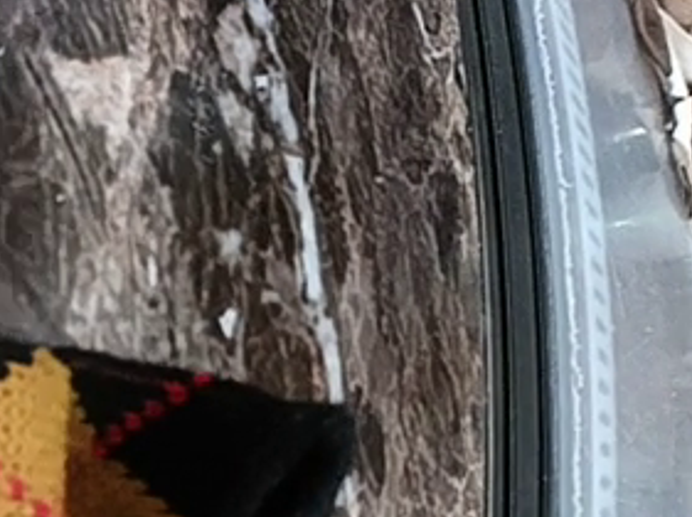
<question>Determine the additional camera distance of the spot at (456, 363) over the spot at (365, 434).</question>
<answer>41 millimeters</answer>
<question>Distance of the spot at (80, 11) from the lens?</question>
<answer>101 millimeters</answer>
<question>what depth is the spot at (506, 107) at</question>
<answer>249 millimeters</answer>
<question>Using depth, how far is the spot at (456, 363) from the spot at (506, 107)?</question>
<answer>96 millimeters</answer>
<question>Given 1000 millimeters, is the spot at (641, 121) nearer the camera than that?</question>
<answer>yep</answer>
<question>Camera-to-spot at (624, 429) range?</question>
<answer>316 millimeters</answer>
